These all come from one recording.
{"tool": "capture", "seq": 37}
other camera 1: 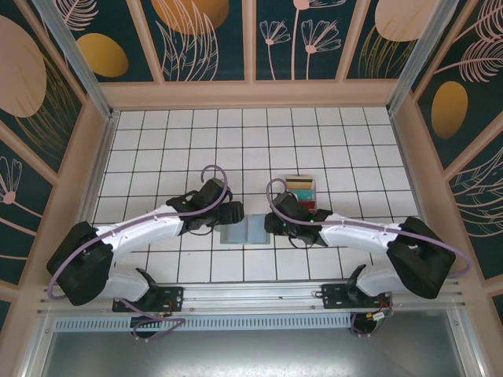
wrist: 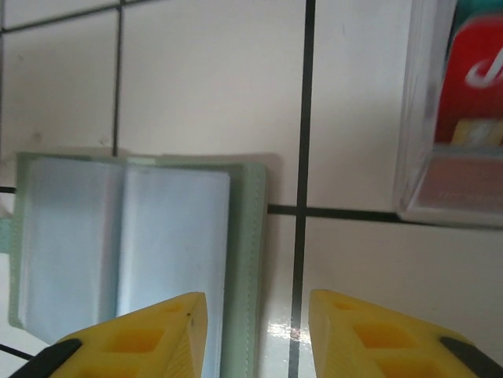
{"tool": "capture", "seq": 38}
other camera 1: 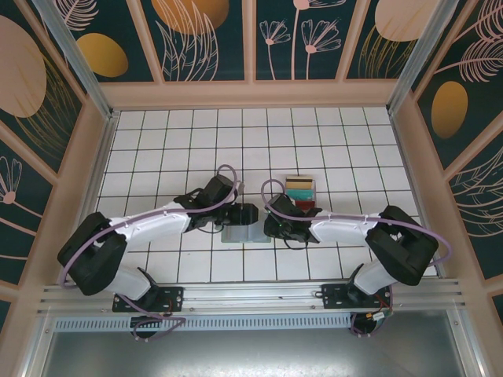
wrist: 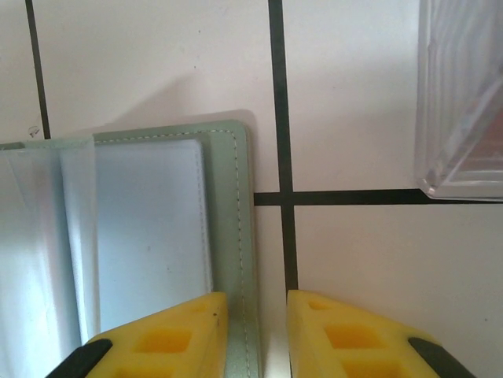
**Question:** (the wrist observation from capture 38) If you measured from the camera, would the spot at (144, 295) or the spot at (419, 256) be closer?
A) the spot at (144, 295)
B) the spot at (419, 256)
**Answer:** B

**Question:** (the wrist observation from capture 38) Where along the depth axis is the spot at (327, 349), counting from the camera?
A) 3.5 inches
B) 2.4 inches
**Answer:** B

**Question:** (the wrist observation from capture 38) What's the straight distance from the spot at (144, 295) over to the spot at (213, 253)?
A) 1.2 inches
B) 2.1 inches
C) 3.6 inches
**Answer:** A

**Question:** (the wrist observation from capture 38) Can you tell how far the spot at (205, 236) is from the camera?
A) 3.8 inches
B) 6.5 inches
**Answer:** A

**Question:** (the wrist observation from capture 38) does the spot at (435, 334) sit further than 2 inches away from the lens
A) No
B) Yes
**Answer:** B

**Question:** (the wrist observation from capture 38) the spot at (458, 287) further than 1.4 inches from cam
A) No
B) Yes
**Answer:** B

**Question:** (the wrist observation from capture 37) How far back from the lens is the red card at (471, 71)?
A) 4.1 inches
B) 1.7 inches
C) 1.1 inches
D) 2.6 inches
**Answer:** D

